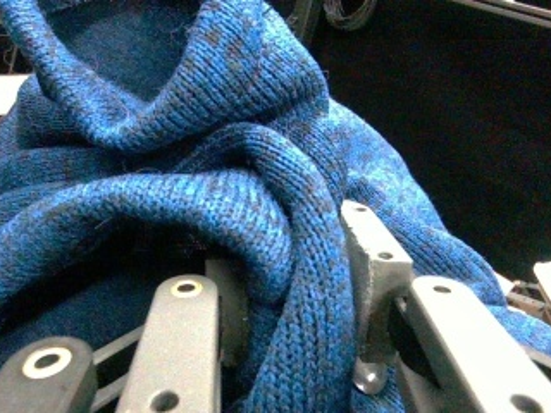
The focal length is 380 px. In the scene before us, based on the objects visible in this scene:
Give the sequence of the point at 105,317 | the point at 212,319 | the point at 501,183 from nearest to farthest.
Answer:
1. the point at 212,319
2. the point at 105,317
3. the point at 501,183

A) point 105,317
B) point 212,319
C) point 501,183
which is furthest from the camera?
point 501,183

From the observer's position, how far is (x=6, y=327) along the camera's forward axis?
80 mm

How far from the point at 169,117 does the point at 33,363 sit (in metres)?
0.052

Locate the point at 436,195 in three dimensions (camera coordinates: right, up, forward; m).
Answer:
(0.584, 0.041, 1.385)

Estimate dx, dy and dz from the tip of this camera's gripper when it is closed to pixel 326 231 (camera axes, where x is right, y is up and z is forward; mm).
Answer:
(6, 2, -36)

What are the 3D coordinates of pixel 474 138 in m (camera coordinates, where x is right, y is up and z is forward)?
(0.662, 0.227, 1.273)

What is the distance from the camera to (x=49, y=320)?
0.269 feet

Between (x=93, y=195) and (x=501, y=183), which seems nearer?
(x=93, y=195)

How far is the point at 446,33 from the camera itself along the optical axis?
4.049ft

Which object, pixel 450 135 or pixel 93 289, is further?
pixel 450 135

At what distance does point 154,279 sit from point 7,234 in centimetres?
3.3

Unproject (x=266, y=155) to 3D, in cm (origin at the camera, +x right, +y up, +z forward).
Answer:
(-0.2, 1.1, 8.2)

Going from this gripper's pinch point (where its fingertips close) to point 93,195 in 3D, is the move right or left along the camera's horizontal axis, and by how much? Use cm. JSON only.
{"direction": "left", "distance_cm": 4.1}

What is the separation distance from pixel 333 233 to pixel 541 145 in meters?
1.373

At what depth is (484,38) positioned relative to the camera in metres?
1.176

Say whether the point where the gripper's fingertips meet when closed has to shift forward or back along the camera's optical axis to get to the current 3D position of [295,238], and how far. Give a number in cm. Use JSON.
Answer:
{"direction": "back", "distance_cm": 3.5}

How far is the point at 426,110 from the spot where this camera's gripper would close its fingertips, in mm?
1369

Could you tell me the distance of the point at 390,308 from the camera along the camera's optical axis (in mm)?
79

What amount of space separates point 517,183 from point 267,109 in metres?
1.391

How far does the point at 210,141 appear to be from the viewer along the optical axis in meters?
0.085

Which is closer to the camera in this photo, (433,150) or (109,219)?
(109,219)

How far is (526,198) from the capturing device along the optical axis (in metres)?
1.235

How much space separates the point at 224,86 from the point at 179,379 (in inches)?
2.26

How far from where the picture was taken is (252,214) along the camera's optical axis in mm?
76

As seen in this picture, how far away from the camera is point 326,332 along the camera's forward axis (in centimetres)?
7.3
